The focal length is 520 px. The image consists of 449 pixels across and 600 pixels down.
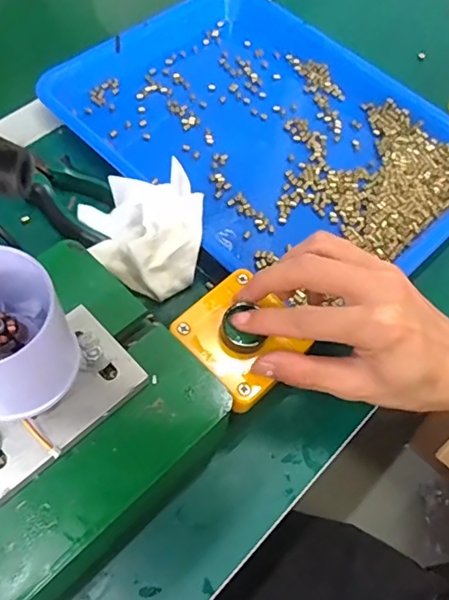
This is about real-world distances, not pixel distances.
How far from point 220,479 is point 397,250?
219 mm

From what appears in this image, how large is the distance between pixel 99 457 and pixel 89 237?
0.181 metres

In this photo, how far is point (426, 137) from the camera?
47.2 cm

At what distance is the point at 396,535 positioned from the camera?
1.052 meters

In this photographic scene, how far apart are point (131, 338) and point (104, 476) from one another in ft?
0.292

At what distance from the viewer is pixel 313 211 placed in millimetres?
432

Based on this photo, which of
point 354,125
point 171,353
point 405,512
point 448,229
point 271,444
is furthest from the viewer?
point 405,512

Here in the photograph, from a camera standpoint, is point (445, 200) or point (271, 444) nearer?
point (271, 444)

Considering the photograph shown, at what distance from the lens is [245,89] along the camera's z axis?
49.5 centimetres

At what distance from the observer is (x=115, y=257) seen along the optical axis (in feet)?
1.198

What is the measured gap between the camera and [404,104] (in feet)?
1.568

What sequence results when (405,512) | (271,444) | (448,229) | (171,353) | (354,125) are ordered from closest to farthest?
1. (171,353)
2. (271,444)
3. (448,229)
4. (354,125)
5. (405,512)

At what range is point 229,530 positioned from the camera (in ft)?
1.026

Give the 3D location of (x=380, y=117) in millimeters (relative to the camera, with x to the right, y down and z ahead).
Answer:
(141, -164, 488)

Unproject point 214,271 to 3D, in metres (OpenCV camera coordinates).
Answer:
(-0.008, -0.021, 0.391)

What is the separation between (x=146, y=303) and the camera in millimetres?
383

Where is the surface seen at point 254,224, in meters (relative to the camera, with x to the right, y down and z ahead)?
(0.024, -0.060, 0.421)

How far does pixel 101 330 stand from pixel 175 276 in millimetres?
98

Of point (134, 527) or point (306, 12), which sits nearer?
point (134, 527)

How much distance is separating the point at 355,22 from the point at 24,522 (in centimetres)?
61.5

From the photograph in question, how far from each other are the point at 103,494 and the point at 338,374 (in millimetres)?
143

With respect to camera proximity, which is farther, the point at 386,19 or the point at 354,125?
the point at 386,19

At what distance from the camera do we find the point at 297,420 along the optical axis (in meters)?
0.347
